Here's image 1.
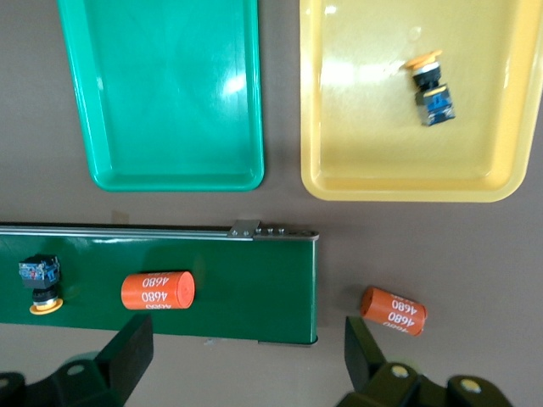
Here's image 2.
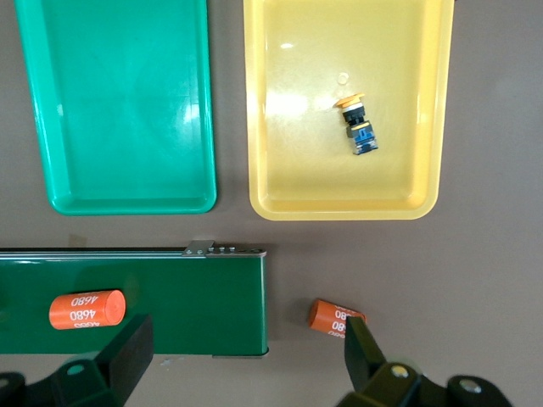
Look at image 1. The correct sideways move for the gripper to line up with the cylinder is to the left.
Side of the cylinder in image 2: left.
